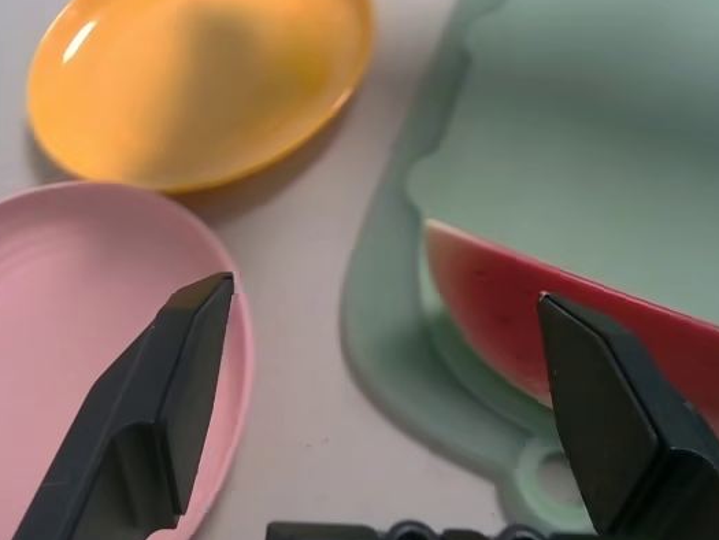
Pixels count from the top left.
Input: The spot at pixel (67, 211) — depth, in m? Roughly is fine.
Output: 0.27 m.
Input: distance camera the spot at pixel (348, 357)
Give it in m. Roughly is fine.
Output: The depth is 0.24 m.
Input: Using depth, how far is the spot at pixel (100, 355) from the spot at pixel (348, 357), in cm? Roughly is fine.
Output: Close to 12 cm.
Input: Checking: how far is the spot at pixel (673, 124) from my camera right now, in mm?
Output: 258 mm.
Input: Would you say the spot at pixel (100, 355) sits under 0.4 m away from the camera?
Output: Yes
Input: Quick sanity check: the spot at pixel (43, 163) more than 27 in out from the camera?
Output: No
